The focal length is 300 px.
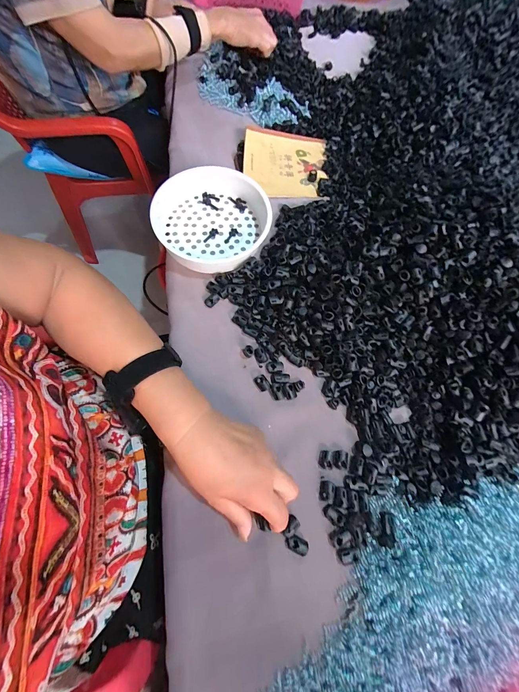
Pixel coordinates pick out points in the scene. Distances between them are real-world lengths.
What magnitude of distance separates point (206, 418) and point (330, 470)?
16.6 cm

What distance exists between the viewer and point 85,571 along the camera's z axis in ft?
0.912

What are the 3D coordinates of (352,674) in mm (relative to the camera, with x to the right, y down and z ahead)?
(80, 288, 309)

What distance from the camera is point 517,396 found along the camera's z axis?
1.159ft

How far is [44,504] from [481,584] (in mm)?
381

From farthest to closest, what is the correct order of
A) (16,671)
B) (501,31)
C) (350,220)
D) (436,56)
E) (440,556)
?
(501,31)
(436,56)
(350,220)
(440,556)
(16,671)

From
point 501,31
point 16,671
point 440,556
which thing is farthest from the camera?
point 501,31

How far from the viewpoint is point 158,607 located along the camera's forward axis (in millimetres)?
389

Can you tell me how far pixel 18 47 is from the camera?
448mm

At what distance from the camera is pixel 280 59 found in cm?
52.1

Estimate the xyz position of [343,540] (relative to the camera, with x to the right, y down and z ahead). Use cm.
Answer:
(8.4, 19.5, 33.9)

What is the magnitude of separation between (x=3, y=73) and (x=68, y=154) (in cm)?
16.4

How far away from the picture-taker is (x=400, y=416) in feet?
1.265

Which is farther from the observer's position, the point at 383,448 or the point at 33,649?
the point at 383,448

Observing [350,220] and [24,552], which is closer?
[24,552]

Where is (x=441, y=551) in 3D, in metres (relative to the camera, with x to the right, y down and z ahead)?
(0.174, 0.193, 0.327)

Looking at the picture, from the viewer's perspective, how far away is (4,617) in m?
0.186

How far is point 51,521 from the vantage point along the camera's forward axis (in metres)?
0.218

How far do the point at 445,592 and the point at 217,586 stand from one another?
8.44 inches

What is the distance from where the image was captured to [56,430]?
0.725 feet

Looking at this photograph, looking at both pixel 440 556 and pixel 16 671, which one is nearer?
pixel 16 671

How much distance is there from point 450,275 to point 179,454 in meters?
0.362

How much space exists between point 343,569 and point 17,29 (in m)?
0.912
